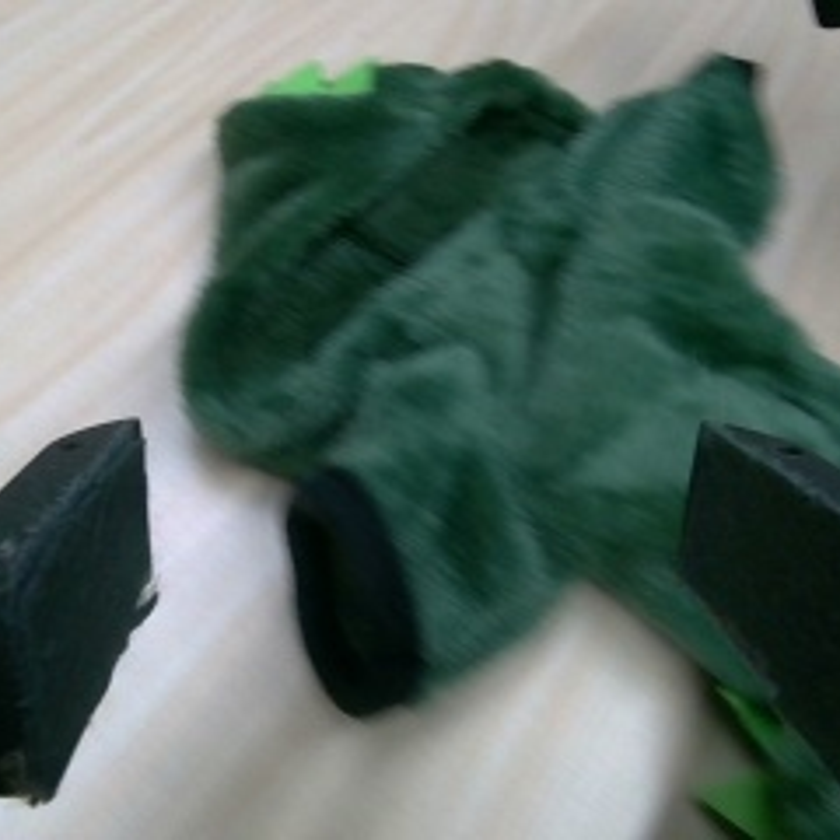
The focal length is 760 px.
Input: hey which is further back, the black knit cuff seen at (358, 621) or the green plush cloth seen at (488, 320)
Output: the green plush cloth
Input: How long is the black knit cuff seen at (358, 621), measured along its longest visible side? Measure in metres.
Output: roughly 0.049 m
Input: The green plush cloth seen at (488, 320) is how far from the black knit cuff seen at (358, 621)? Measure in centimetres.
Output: roughly 7.3 cm
